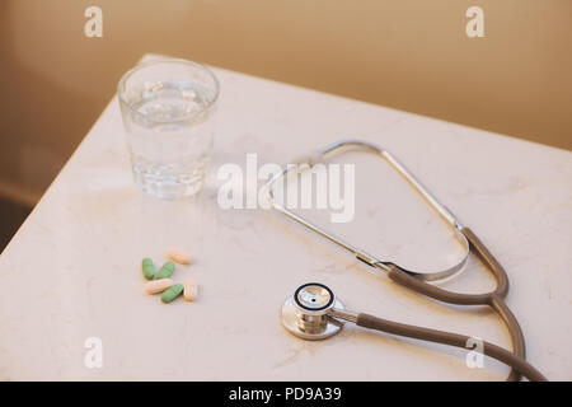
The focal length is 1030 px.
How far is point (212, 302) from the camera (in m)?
0.751
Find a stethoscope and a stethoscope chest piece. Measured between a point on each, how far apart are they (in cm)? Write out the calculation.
Stethoscope: at (331, 310), depth ≈ 73.3 cm
Stethoscope chest piece: at (312, 312), depth ≈ 72.6 cm
Gap in the image plane ≈ 1.4 cm
Depth gap = 73.3 - 72.6 = 0.7 cm
Total distance = √(gap in the image plane² + depth gap²) = √(1.4² + 0.7²) = 1.6 cm
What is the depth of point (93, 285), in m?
0.754
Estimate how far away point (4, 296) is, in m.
0.739
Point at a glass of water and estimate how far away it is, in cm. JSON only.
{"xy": [169, 125], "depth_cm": 81.1}
